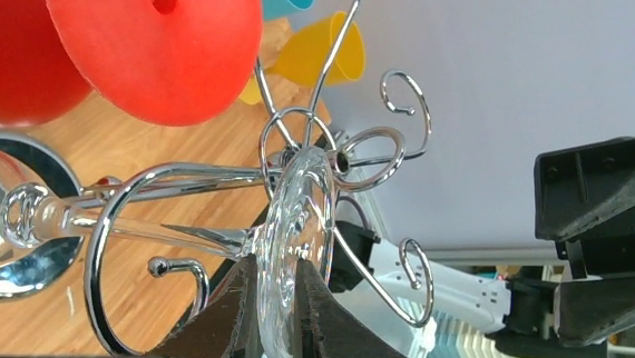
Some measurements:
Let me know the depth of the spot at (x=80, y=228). 173mm
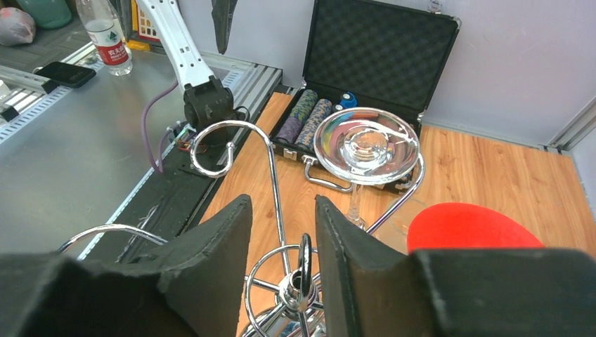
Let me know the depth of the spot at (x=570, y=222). 565mm
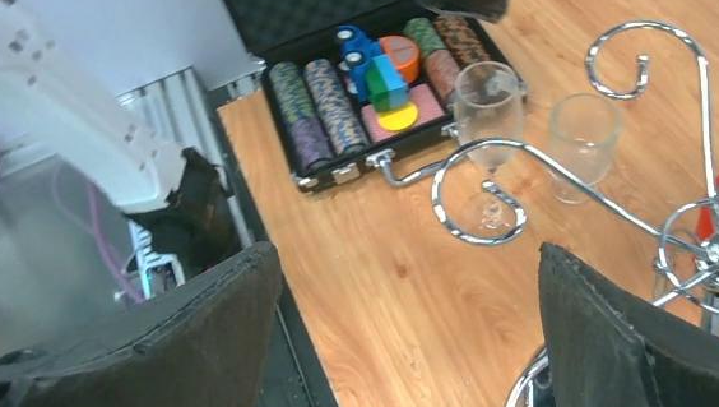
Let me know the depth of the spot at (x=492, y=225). 591mm
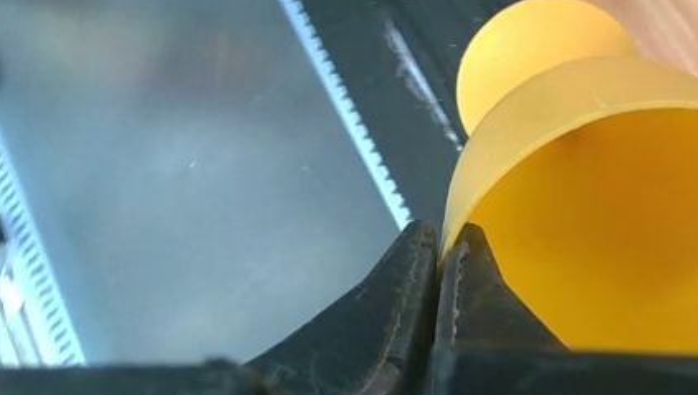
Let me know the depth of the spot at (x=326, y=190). 514mm
